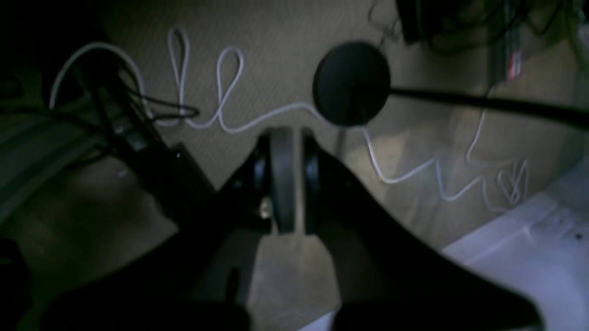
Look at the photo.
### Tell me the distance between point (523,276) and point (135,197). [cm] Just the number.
147.1

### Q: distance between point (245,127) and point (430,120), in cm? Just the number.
62.2

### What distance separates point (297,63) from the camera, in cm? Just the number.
63.5

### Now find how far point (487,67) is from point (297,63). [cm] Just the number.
69.0

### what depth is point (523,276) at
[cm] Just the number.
104.4

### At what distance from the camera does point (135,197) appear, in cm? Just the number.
61.9

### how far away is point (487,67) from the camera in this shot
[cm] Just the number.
85.2

